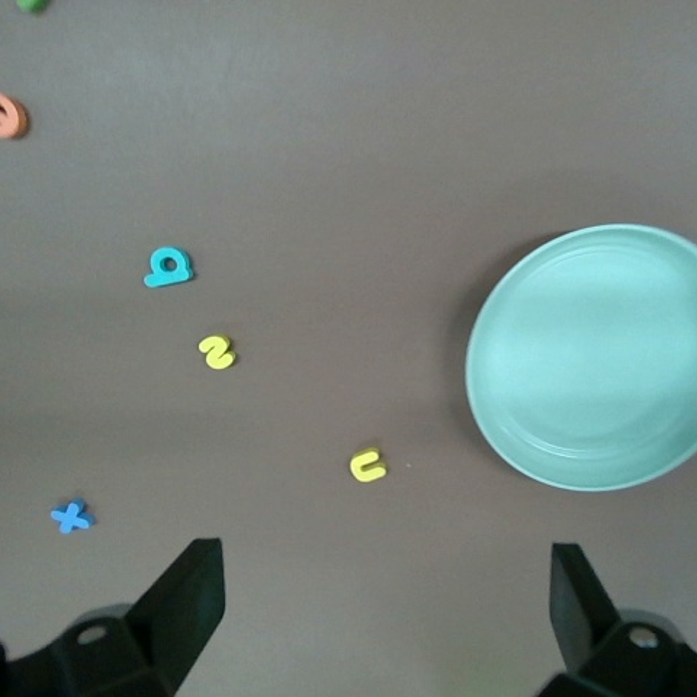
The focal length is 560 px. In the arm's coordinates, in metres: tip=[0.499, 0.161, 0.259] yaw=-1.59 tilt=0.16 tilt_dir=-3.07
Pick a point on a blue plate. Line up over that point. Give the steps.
Blue plate: at (607, 349)
Spot straight below the gripper: (405, 337)
Error right in the image ≈ 0.148 m
Error up in the image ≈ -0.010 m
Image right, in the arm's axes = (cos(yaw), sin(yaw)) = (cos(-1.59), sin(-1.59)) = (-0.019, -1.000)
Image up, in the arm's axes = (-sin(yaw), cos(yaw)) = (1.000, -0.019)
Move = error right * image right + error up * image up = 0.148 * (-0.019, -1.000) + (-0.010) * (1.000, -0.019) = (-0.013, -0.148) m
Goal = tip + move = (0.499, 0.161) + (-0.013, -0.148) = (0.486, 0.013) m
Distance to move = sqrt((-0.013)^2 + (-0.148)^2) = 0.149 m
Lined up already (within 0.02 m)? 0.149 >= 0.02, so no
